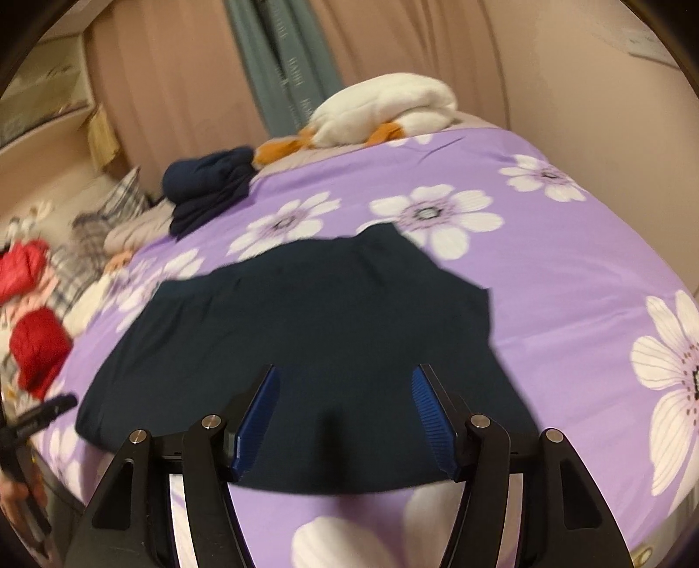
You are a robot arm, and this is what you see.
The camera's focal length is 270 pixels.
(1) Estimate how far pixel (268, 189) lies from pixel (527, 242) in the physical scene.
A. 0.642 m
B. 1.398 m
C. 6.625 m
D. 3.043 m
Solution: A. 0.642 m
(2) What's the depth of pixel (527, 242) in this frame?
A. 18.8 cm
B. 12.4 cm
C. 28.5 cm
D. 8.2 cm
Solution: C. 28.5 cm
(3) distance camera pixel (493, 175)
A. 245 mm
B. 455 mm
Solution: B. 455 mm
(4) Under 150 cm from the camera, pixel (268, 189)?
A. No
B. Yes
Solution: B. Yes
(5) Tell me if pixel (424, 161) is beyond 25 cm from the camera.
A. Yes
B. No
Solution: A. Yes
